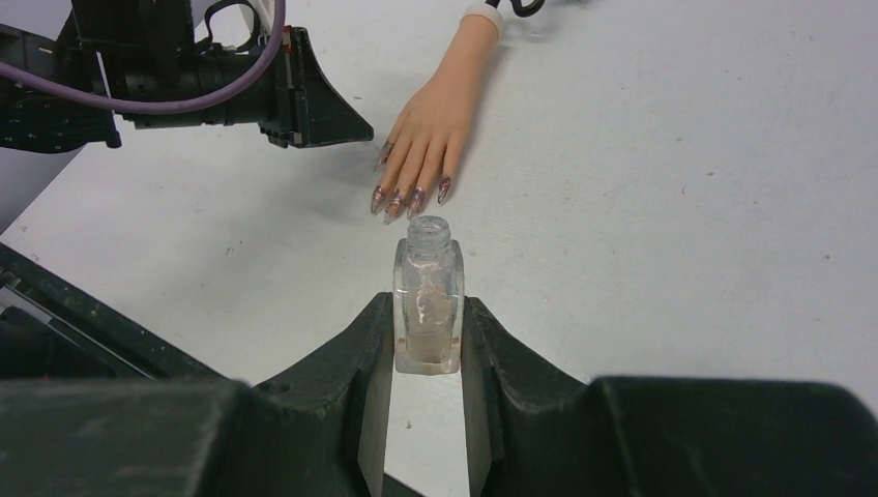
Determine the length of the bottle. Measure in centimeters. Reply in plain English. Approximately 4.6 cm.
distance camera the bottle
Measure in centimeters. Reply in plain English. Somewhere near 12.4 cm.
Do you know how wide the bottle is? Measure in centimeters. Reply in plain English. Around 2.0 cm, I'd say.
